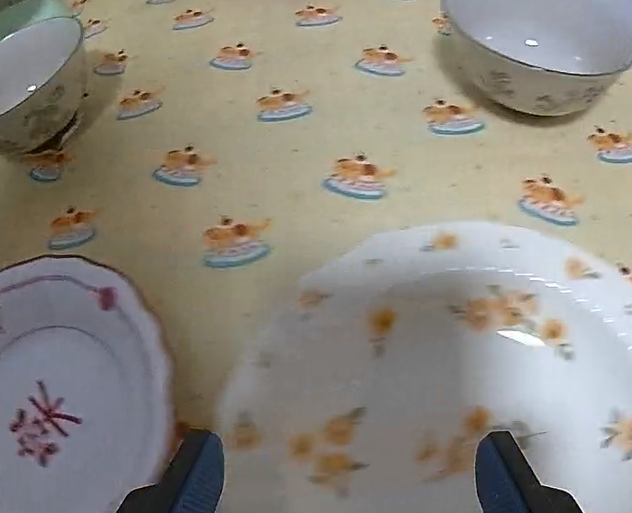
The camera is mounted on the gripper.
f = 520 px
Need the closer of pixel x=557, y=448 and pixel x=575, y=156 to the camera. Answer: pixel x=557, y=448
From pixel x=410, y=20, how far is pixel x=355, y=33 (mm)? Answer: 50 mm
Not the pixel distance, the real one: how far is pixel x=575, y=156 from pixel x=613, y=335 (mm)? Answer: 151 mm
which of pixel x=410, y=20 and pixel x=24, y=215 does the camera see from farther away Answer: pixel x=410, y=20
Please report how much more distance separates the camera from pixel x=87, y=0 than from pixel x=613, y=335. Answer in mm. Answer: 297 mm
